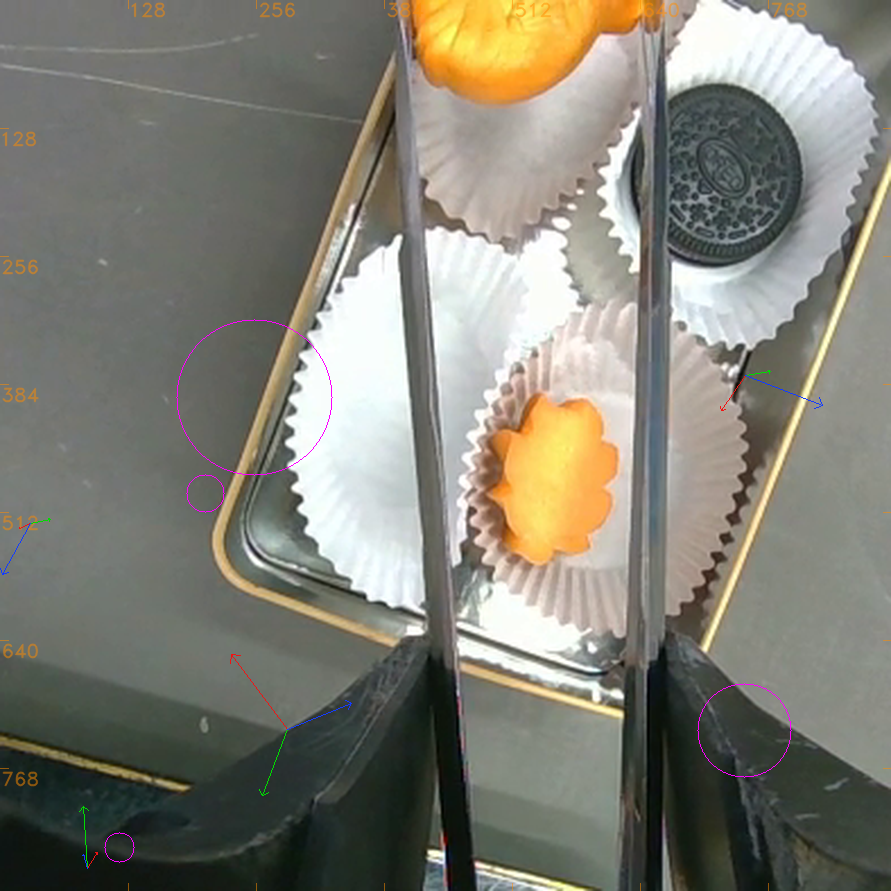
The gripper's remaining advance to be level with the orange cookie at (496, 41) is 106 millimeters.
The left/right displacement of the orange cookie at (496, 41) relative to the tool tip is 11 millimeters left.
